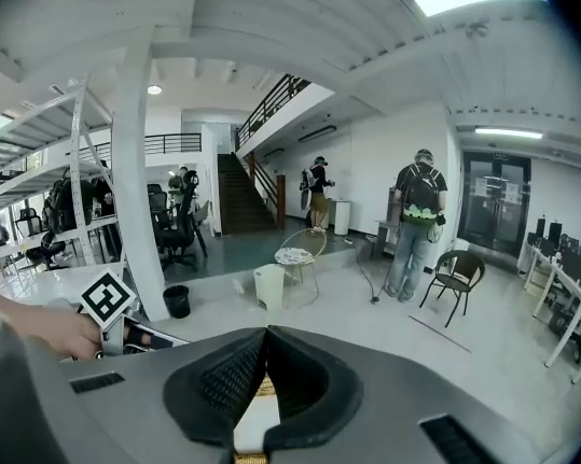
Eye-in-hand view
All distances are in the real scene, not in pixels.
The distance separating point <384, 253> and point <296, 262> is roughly 2.31 m.
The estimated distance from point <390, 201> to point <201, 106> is 7.49 m.
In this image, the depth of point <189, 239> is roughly 1.58 m.
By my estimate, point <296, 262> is 1.59 m from the camera.
